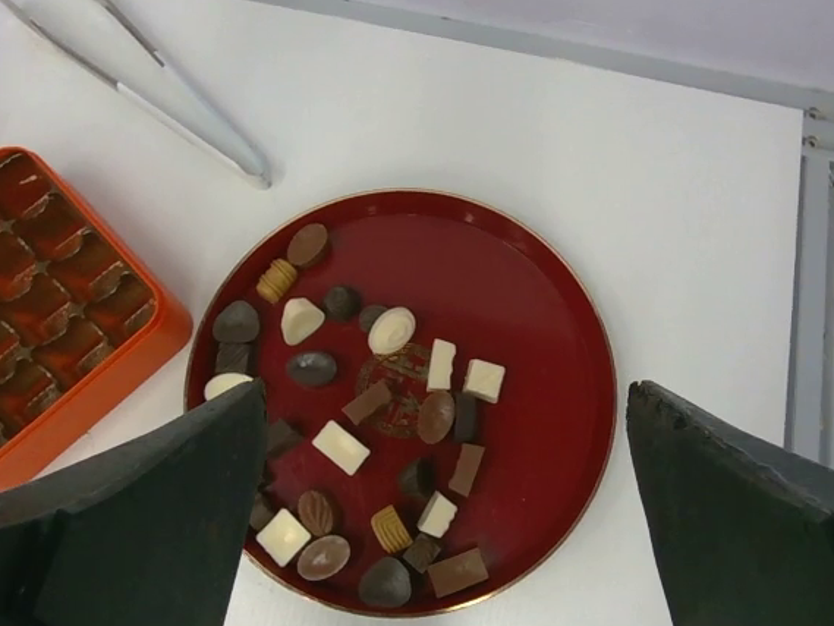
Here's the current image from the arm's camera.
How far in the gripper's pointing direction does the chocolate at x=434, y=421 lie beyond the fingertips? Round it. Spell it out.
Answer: Fourteen centimetres.
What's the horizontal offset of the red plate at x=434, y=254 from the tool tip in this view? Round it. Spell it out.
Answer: Left by one centimetre.
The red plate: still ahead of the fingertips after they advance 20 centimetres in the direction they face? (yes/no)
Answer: Yes.
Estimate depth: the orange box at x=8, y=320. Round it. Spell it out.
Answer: Forty-three centimetres.
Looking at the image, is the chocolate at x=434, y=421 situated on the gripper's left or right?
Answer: Left.
